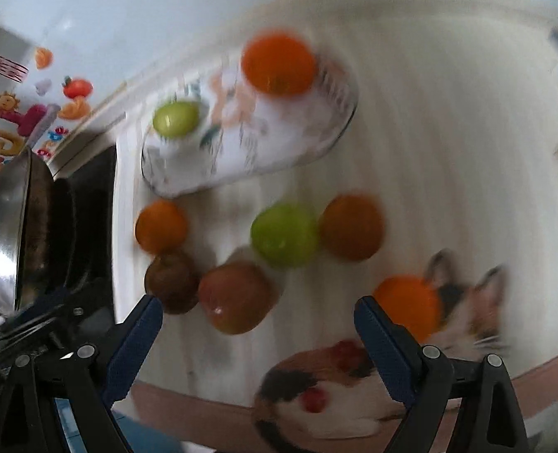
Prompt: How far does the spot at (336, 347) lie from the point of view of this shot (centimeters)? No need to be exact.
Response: 22 centimeters.

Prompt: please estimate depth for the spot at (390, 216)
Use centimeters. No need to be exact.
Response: 22 centimeters.

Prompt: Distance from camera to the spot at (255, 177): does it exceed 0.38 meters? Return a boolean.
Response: False

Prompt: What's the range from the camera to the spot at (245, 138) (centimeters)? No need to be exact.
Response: 28 centimeters.

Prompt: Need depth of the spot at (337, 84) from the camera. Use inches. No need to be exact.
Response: 9 inches.

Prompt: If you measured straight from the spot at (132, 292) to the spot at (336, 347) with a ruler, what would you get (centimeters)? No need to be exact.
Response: 29 centimeters.

